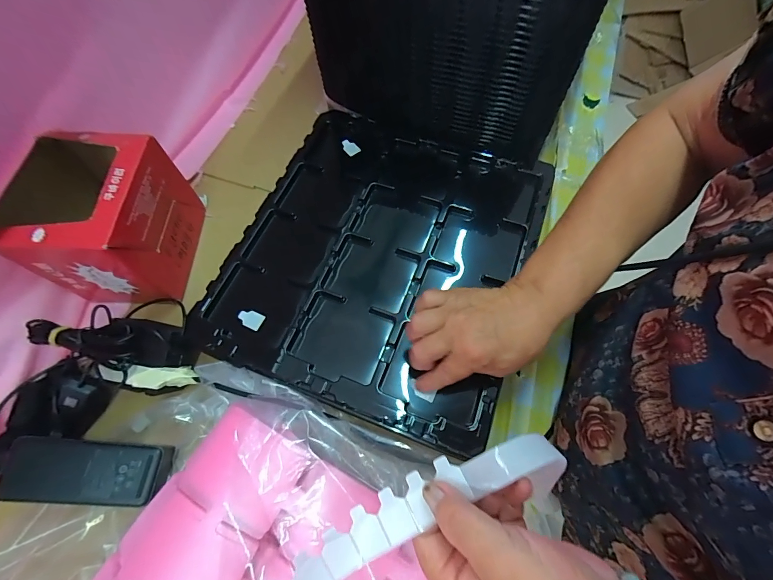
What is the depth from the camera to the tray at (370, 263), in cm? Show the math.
Edge pixels: (193, 308), (502, 386)
Real size across the line of sight: about 39.2 cm
Size in pixels = sqrt((502 - 193)^2 + (386 - 308)^2) = 319 px
Focal length: about 360 px
Distance from the camera = focal length * real size / size in pixels = 360 * 39.2 / 319 = 44.2 cm
